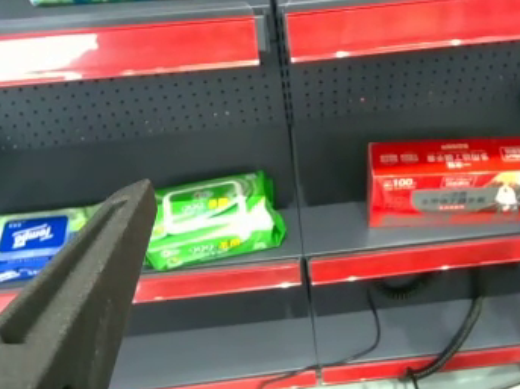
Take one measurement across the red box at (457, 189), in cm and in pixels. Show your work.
True size ≈ 11.1 cm
Endpoints: (456, 139), (458, 223)
Apparent size = √((458 − 456)² + (223 − 139)²) = 84 px
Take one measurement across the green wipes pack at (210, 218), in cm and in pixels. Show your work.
True size ≈ 10.0 cm
Endpoints: (203, 182), (218, 258)
Apparent size = √((218 − 203)² + (258 − 182)²) = 77 px
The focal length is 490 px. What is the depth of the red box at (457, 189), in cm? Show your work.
Depth = focal length × true size ÷ apparent size = 490 × 11.1 ÷ 84 = 64.8 cm
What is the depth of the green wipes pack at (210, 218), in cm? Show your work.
Depth = focal length × true size ÷ apparent size = 490 × 10.0 ÷ 77 = 63.6 cm
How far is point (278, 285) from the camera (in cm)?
64.7
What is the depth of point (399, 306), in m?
0.931
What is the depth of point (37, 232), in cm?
62.6
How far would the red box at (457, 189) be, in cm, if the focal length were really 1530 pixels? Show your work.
Depth = focal length × true size ÷ apparent size = 1530 × 11.1 ÷ 84 = 202.2 cm
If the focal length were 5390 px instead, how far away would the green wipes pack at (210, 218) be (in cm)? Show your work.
Depth = focal length × true size ÷ apparent size = 5390 × 10.0 ÷ 77 = 700.0 cm
